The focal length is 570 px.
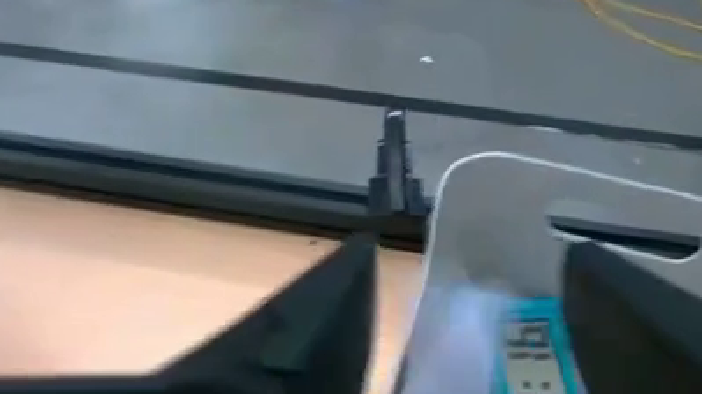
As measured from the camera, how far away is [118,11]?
7.001 ft

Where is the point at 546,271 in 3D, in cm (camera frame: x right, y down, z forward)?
(7.8, 3.0, 22.2)

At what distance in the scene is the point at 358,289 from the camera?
0.09m

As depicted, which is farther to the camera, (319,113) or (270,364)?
(319,113)

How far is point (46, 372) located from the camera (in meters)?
0.23

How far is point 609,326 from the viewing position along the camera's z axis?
0.08 meters

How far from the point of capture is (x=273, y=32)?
2065 millimetres

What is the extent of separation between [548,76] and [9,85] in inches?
66.80

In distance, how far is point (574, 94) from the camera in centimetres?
185.2

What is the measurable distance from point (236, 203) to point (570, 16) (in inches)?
91.14

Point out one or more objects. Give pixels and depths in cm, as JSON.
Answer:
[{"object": "grey tray", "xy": [653, 206], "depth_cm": 19.4}]

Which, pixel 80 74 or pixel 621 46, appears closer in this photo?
pixel 80 74

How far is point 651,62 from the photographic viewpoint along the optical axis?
2.01 metres

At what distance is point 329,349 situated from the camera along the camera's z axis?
7.4cm

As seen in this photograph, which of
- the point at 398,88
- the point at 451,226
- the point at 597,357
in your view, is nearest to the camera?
the point at 597,357

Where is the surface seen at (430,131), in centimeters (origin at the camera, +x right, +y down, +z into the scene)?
(24.0, -19.8, 168.9)

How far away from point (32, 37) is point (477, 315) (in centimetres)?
216.7
